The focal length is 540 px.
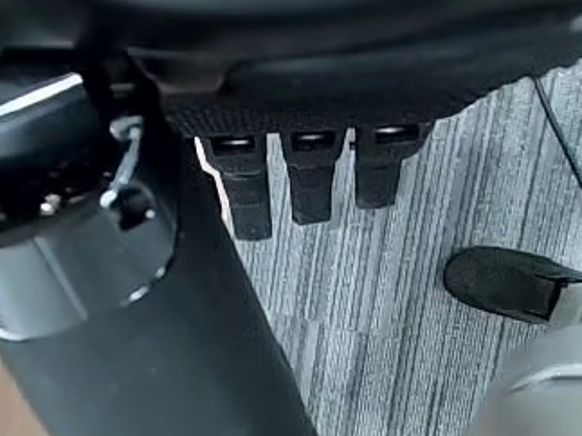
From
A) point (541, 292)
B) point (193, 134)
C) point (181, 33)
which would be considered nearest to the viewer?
point (181, 33)

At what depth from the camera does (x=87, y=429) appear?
60 millimetres

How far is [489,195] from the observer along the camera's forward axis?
59.4 cm

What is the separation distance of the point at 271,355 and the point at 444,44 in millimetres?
42

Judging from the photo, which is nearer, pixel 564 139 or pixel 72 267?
pixel 72 267

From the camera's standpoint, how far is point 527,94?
58.8 cm

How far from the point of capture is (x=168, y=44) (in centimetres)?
5.5

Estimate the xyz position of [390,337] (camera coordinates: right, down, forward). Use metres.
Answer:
(0.111, 0.138, 0.626)

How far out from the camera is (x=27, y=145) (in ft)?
0.20

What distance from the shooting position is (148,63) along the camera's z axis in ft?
0.20

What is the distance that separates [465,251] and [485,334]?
90mm

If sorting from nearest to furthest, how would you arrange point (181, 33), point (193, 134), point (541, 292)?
point (181, 33) < point (193, 134) < point (541, 292)

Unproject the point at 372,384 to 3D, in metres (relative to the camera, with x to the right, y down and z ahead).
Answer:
(0.093, 0.195, 0.631)

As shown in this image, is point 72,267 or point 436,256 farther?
point 436,256

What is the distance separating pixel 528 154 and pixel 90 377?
0.59 metres

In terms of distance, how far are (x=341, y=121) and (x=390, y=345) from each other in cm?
57.6

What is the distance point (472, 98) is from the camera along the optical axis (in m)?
0.07

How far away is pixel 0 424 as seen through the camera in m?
0.71

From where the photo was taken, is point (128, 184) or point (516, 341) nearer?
point (128, 184)

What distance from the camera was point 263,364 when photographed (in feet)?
0.23

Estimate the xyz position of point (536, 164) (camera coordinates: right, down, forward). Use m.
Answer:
(0.242, -0.051, 0.582)

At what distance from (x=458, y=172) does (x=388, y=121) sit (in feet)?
1.79
